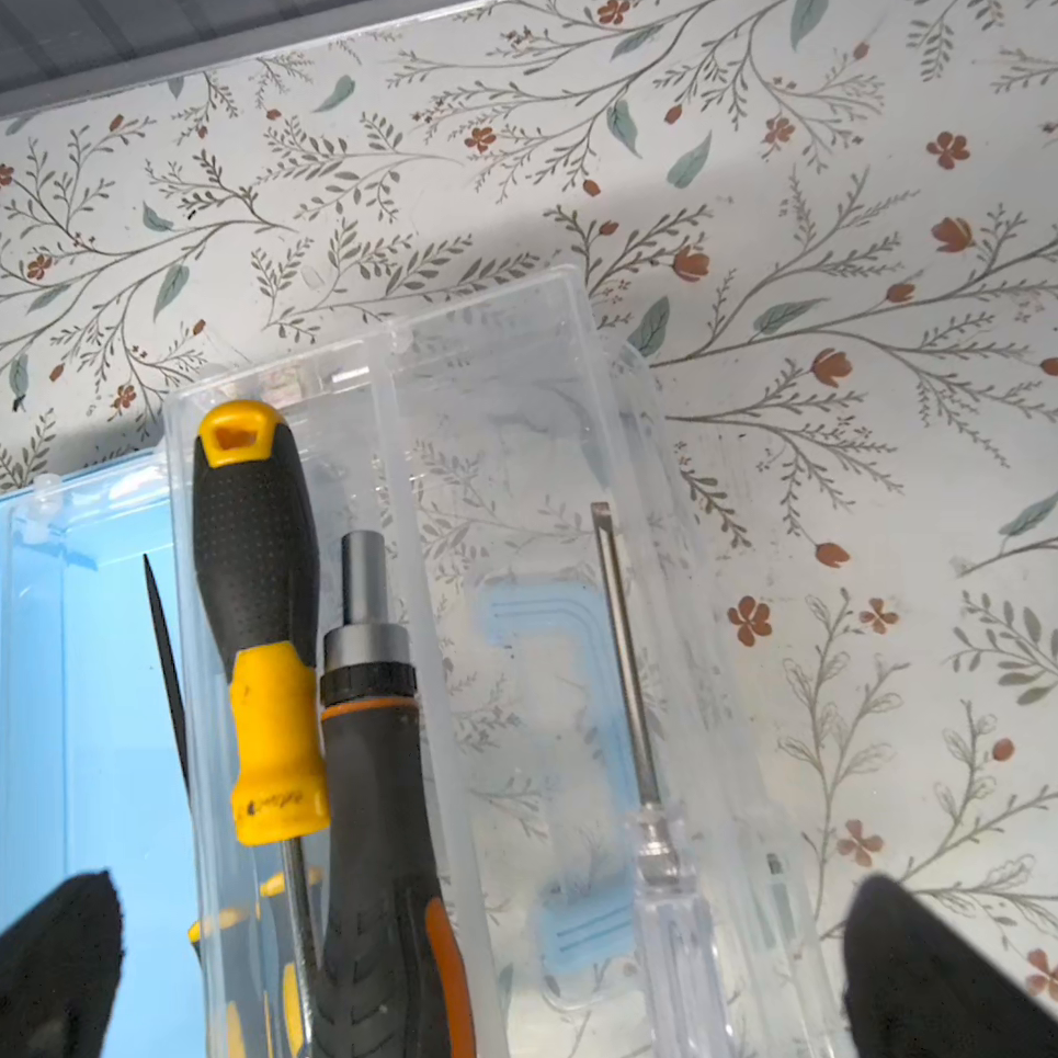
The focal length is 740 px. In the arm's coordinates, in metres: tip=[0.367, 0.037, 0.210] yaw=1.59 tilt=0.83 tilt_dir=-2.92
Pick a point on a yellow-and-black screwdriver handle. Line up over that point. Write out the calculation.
Yellow-and-black screwdriver handle: pixel (252, 521)
Spot straight below the gripper: (589, 827)
Offset right in the picture ~ -0.072 m
Offset up in the picture ~ 0.074 m
Picture right, in the arm's axes = (cos(yaw), sin(yaw)) = (cos(1.59), sin(1.59)) = (-0.019, 1.000)
Picture up, in the arm's axes = (-sin(yaw), cos(yaw)) = (-1.000, -0.019)
Move = offset right * picture right + offset up * picture up = -0.072 * (-0.019, 1.000) + 0.074 * (-1.000, -0.019) = (-0.073, -0.073) m
Target = tip + move = (0.367, 0.037) + (-0.073, -0.073) = (0.294, -0.036) m
Distance to move = sqrt((-0.073)**2 + (-0.073)**2) = 0.103 m
Already lined up (within 0.02 m)? 0.103 >= 0.02, so no
